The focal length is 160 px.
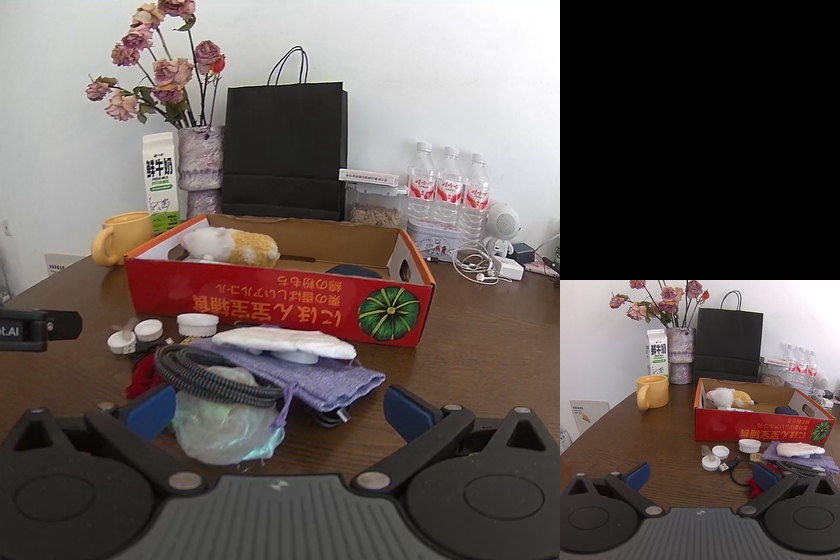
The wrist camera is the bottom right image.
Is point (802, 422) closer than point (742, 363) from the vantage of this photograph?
Yes

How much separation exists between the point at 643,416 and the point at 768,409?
1.212 ft

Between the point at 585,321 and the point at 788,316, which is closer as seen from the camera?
the point at 788,316

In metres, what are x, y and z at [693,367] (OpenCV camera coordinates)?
(-0.026, -0.210, 0.626)

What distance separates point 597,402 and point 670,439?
85.2 cm

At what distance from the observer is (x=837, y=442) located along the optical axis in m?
0.320

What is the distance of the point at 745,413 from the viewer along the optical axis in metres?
0.279

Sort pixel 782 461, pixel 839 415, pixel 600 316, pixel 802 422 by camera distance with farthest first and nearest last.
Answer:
1. pixel 600 316
2. pixel 839 415
3. pixel 802 422
4. pixel 782 461

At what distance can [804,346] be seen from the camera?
0.591m

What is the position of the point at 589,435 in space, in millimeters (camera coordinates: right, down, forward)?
(-262, 34, 315)

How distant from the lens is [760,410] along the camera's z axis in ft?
1.513

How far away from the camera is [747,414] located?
0.280m

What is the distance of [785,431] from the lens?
0.963 ft

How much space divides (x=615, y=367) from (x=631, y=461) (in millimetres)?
720

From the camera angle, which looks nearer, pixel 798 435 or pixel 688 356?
pixel 798 435

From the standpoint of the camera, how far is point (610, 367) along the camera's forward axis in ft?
2.533

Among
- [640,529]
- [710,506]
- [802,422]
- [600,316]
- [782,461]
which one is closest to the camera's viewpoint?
[640,529]

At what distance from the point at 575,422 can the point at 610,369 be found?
62.9 cm

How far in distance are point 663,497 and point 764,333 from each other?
72.6 centimetres

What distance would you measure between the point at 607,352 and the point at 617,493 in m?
0.919

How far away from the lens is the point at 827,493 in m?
0.063

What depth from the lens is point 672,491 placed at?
8.22 inches

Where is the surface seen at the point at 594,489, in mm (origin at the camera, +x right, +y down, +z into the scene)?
(-55, 36, 65)
